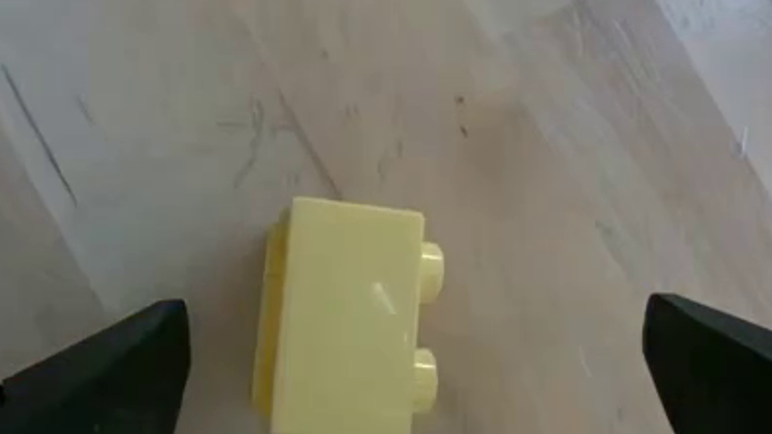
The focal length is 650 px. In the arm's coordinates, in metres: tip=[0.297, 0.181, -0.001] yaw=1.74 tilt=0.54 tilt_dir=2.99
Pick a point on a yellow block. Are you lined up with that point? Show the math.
Yellow block: pixel (340, 325)
Where the gripper would land: (421, 332)
Offset right in the image: about -0.020 m
Offset up in the image: about 0.001 m
Image right, in the arm's axes = (cos(yaw), sin(yaw)) = (cos(1.74), sin(1.74)) = (-0.168, 0.986)
Image up, in the arm's axes = (-sin(yaw), cos(yaw)) = (-0.986, -0.168)
Move = offset right * image right + offset up * image up = -0.020 * (-0.168, 0.986) + 0.001 * (-0.986, -0.168) = (0.002, -0.020) m
Target = tip + move = (0.297, 0.181) + (0.002, -0.020) = (0.299, 0.161) m
Length of the move = sqrt(0.002^2 + (-0.020)^2) = 0.02010 m
Lined up (within 0.02 m)? 0.02010 >= 0.02, so no
